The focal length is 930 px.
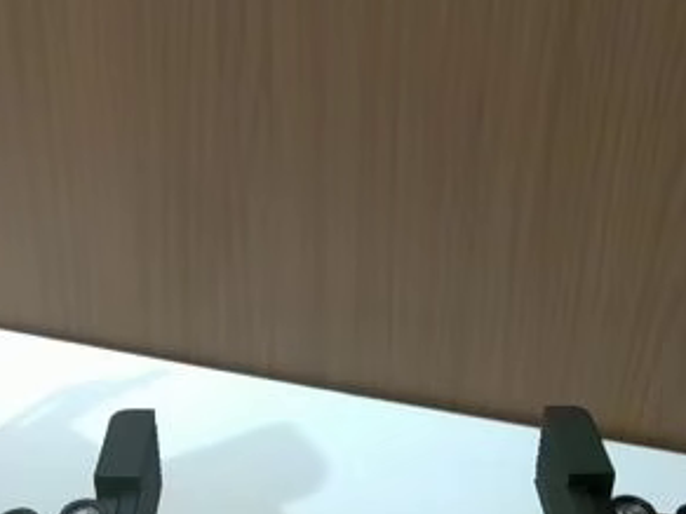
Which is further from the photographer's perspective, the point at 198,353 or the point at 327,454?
the point at 198,353

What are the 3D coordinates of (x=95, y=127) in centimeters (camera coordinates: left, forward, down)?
(12.5, 45.6, -6.5)

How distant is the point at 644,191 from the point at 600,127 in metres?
0.033

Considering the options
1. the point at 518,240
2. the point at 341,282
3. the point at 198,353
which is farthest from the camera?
the point at 198,353

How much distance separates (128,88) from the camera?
0.442 m

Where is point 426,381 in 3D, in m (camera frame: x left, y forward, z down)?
(-0.041, 0.461, 0.061)

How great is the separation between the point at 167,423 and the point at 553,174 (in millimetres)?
213

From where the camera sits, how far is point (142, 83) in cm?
43.9

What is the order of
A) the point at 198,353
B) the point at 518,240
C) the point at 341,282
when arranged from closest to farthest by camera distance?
the point at 518,240, the point at 341,282, the point at 198,353

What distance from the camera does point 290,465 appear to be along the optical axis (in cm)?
41.4

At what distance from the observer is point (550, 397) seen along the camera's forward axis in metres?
0.444

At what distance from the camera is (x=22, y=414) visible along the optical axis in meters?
0.444

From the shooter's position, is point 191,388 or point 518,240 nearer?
point 518,240

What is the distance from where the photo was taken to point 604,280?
415 millimetres

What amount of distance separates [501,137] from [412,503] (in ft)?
0.527

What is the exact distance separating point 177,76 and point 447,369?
0.192 metres

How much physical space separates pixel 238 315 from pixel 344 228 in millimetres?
79

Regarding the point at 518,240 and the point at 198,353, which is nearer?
the point at 518,240

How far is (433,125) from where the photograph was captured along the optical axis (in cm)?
40.9

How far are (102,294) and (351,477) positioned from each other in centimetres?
17.7

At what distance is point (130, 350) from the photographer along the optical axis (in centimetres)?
50.5

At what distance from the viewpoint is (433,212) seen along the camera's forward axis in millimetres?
425

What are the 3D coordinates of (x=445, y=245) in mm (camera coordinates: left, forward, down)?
(-47, 430, -6)
